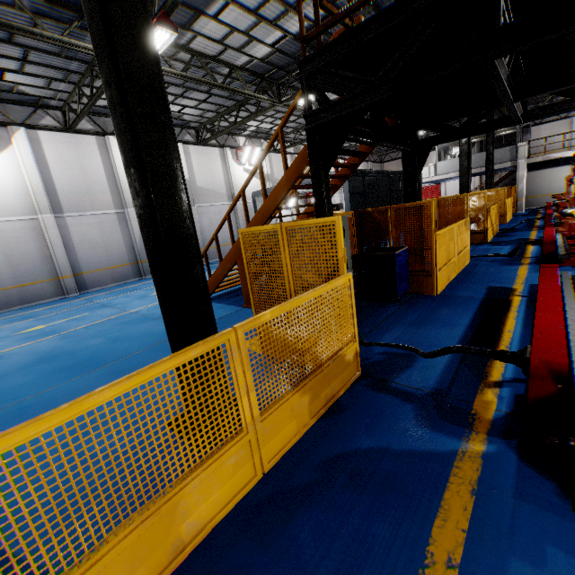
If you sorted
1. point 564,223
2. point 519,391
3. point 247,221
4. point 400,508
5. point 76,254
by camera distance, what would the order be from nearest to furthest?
point 400,508 → point 519,391 → point 247,221 → point 564,223 → point 76,254

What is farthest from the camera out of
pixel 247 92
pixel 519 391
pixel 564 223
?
pixel 247 92

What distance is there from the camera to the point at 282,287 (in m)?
4.59

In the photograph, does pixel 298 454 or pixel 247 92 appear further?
pixel 247 92

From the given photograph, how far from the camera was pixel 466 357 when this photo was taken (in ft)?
13.7

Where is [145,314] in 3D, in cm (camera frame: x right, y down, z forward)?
(-448, 87, 910)

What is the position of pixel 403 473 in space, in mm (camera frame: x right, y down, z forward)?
(1025, 1643, 2533)

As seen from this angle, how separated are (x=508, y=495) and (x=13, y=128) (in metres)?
19.6

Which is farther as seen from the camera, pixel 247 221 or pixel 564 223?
pixel 564 223

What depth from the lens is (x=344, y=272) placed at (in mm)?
3740

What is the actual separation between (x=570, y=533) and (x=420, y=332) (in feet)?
11.0

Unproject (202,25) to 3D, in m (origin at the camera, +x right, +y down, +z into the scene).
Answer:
(-2.96, -9.12, 10.01)

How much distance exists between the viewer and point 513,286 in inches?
269

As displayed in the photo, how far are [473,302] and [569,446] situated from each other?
13.6 feet

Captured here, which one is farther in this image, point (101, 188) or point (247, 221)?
point (101, 188)

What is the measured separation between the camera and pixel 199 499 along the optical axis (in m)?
2.23

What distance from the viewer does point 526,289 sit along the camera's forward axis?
6.48 metres

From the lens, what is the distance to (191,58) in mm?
11148

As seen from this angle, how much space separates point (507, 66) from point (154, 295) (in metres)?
12.3

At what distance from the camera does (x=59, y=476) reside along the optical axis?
307cm

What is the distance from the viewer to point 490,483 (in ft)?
7.67

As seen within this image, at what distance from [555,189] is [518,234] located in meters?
17.8

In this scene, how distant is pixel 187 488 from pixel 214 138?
20.6 meters
